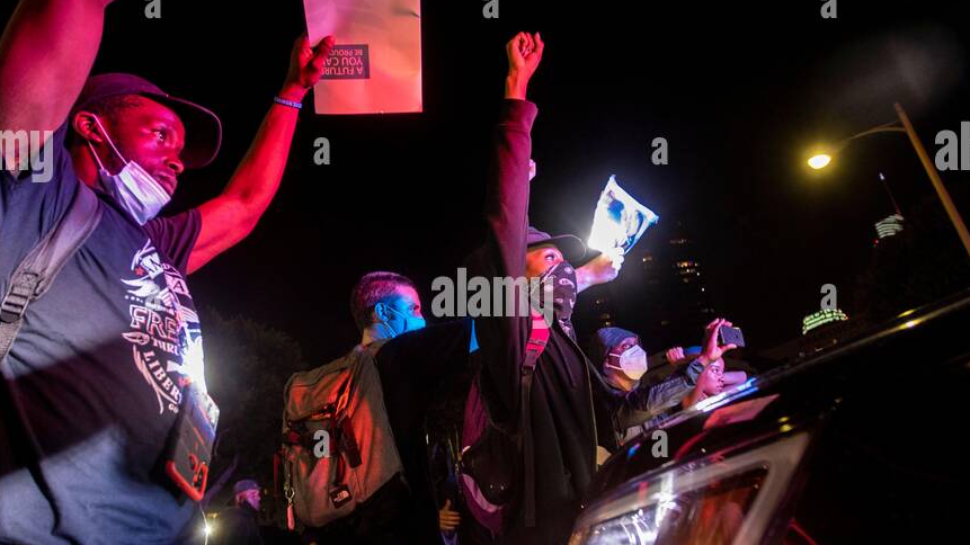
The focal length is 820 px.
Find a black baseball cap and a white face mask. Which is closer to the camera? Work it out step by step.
Black baseball cap: pixel (183, 107), depth ≈ 128.7 cm
White face mask: pixel (130, 184), depth ≈ 113.7 cm
Comparison: 113.7 < 128.7
Closer: white face mask
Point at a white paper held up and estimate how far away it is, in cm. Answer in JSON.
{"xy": [366, 36], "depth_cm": 167.6}
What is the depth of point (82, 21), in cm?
91.5
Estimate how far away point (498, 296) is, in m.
1.35
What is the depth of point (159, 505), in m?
1.01
